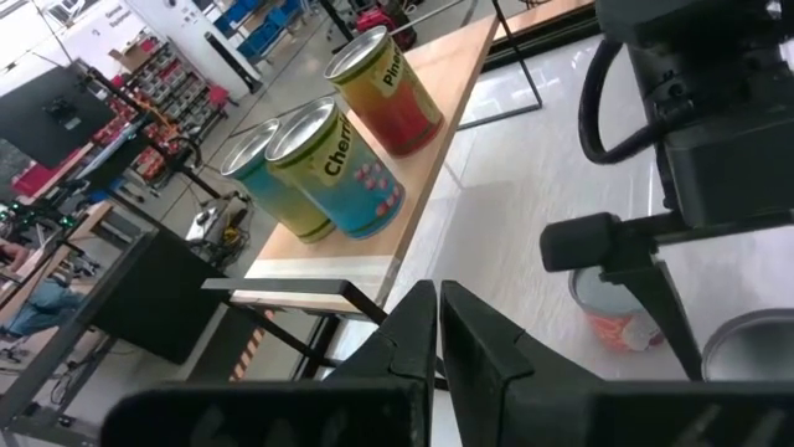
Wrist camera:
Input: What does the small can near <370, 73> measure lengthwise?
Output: approximately 4.4 inches
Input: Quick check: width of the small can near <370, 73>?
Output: approximately 2.4 inches
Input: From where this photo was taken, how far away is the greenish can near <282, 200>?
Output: approximately 13.7 inches
